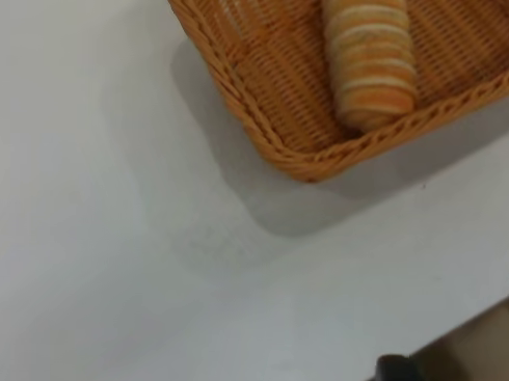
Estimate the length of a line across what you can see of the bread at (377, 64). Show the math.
Physical span ≈ 6.3 cm
Endpoints: (328, 68), (415, 62)
Apparent span = √((415 − 328)² + (68 − 62)²) = 87 px
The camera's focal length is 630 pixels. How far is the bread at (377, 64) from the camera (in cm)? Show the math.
Depth = focal length × physical span / apparent span = 630 × 6.3 / 87 = 45.6 cm
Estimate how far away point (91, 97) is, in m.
0.504
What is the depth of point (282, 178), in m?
0.482
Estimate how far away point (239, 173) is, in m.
0.482
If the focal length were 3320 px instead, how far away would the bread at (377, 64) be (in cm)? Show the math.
Depth = focal length × physical span / apparent span = 3320 × 6.3 / 87 = 240.4 cm
